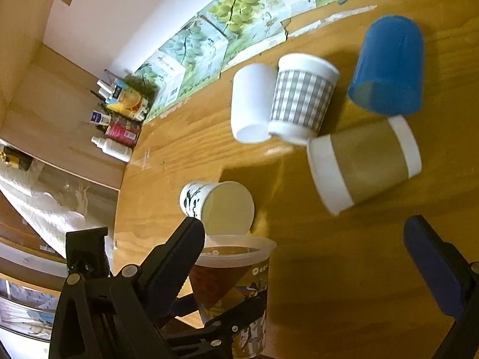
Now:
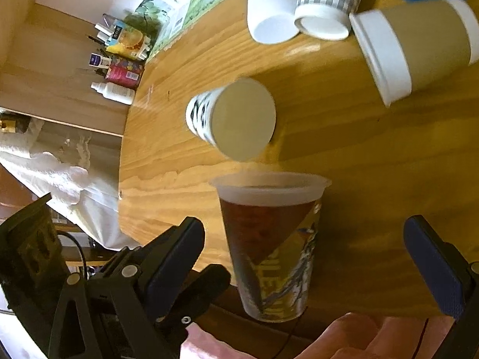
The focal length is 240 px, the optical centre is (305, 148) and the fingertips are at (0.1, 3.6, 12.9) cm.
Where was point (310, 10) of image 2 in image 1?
[279, 127]
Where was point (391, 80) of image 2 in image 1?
[333, 200]
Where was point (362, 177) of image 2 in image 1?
[318, 267]
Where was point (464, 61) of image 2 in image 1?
[401, 178]
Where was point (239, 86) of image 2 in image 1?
[225, 187]
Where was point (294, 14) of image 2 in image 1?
[268, 126]
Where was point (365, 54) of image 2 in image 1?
[316, 178]
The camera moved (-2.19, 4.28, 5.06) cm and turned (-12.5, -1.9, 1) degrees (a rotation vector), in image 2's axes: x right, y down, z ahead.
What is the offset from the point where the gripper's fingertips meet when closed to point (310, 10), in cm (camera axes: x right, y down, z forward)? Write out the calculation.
Match in image 1: (279, 127)
Lens distortion: too large to triangulate
Depth ≈ 17.3 cm
Right of the camera ≈ 0.4 cm
Down from the camera ≈ -11.3 cm
Offset = (right, down, depth) - fingertips = (0.4, -11.3, 17.3) - (0.1, 3.6, 12.9) = (0.3, -14.9, 4.4) cm
Between the fingers? no
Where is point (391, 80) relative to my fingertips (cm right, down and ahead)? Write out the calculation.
Match in image 1: (333, 200)
Lens distortion: too large to triangulate
Depth ≈ 13.2 cm
Right of the camera ≈ 5.1 cm
Down from the camera ≈ -4.0 cm
Offset = (right, down, depth) - fingertips = (5.1, -4.0, 13.2) - (0.1, 3.6, 12.9) = (5.0, -7.6, 0.3) cm
Between the fingers? no
